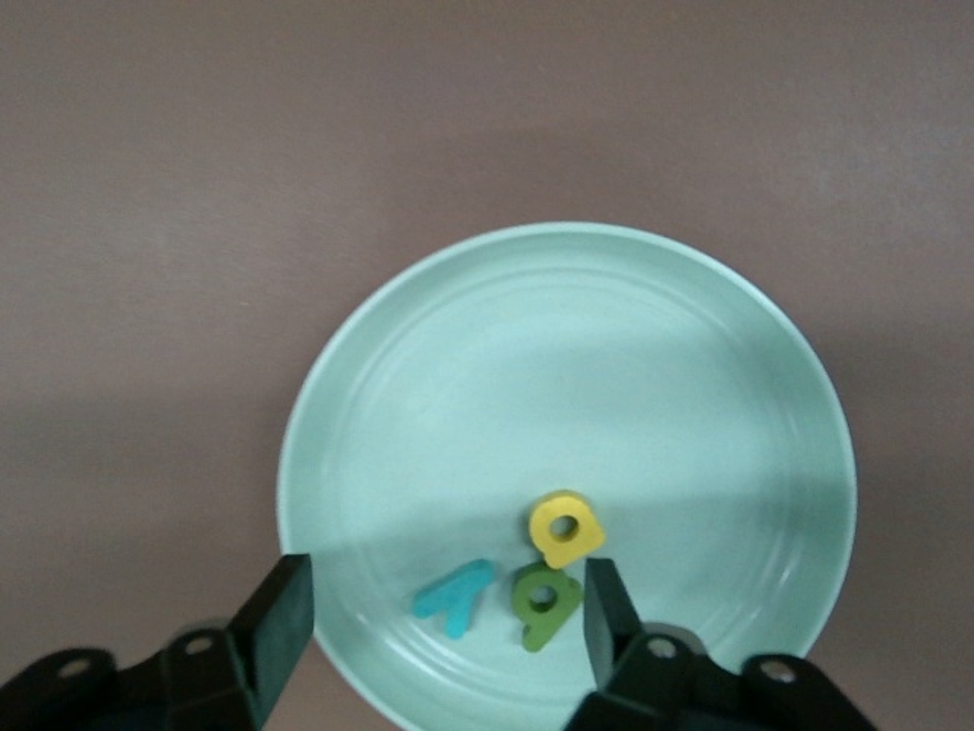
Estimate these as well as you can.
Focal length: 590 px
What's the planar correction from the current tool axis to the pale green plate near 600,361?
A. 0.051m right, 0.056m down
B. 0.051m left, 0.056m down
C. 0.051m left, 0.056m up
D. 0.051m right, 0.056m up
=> D
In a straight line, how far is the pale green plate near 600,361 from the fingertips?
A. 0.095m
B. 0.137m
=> A
